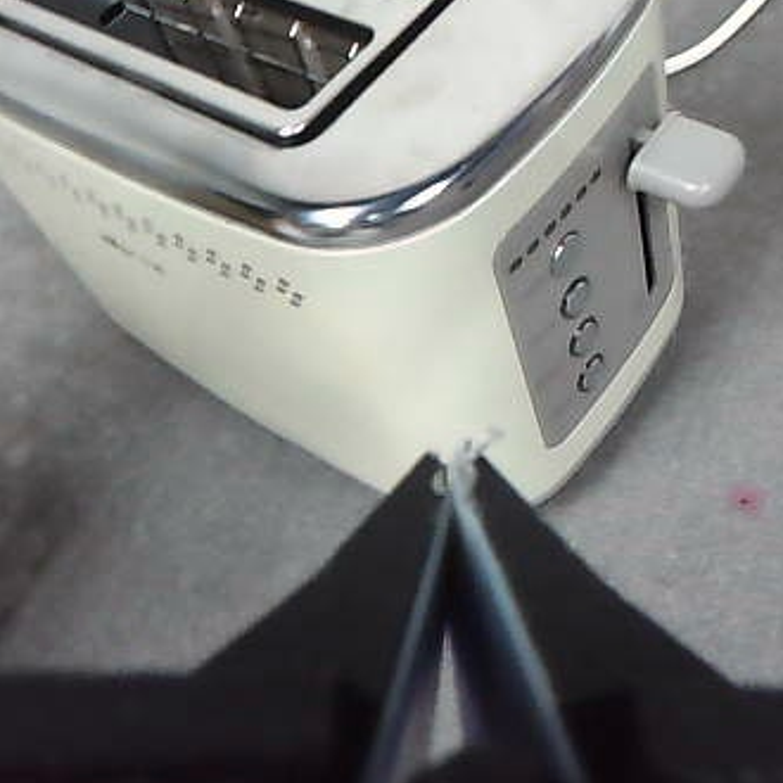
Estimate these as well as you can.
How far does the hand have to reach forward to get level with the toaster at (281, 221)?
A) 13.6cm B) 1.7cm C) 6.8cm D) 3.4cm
A
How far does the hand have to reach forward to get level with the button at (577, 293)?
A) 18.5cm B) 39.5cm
A
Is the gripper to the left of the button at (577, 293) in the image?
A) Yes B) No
A
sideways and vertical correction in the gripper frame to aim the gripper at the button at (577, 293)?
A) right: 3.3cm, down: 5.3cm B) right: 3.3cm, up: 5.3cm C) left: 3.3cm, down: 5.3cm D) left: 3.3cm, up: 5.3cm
A
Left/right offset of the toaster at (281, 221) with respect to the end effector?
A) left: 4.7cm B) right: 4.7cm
A
